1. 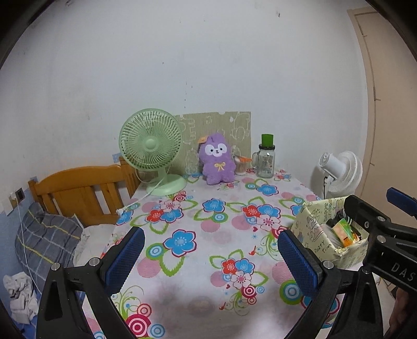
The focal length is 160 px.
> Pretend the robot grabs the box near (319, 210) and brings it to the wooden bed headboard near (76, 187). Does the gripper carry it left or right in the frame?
left
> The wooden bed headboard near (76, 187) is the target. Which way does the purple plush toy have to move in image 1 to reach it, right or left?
left
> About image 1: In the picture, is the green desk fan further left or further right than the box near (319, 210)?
left
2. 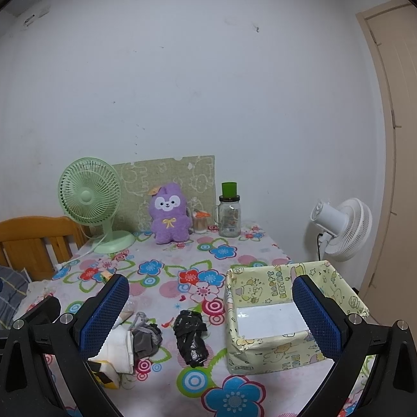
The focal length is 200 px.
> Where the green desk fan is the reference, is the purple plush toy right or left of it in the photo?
right
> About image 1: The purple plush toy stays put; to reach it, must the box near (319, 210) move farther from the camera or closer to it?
farther
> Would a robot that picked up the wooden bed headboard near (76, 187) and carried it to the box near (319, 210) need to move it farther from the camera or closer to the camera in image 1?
closer
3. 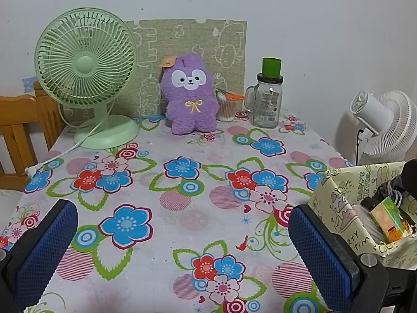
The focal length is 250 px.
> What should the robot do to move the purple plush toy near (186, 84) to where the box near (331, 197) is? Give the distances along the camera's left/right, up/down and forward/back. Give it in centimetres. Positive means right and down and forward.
18.3, 20.5, -36.2
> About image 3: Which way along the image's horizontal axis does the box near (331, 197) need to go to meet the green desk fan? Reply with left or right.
left
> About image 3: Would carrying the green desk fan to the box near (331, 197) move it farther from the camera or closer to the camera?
closer
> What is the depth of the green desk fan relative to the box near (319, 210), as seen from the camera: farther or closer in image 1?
farther
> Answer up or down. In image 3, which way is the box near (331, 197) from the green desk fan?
down
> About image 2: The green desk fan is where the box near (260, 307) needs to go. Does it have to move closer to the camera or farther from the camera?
farther
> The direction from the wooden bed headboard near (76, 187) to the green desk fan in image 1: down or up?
up
